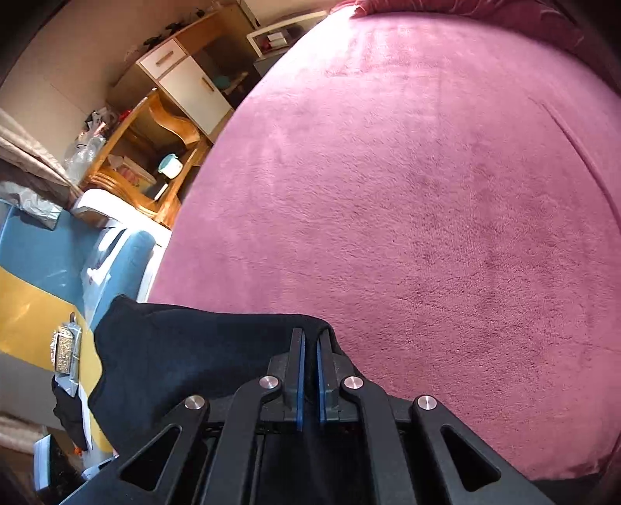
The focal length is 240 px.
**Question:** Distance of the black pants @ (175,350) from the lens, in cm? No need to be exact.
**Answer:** approximately 16 cm

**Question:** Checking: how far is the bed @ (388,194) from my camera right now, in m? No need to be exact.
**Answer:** approximately 0.15 m

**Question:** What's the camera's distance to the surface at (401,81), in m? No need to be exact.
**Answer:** approximately 0.19 m

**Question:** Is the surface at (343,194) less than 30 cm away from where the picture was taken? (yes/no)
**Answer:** yes

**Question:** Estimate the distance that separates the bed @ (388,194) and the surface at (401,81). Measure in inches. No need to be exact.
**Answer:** approximately 7 in

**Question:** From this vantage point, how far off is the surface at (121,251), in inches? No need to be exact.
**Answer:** approximately 22 in

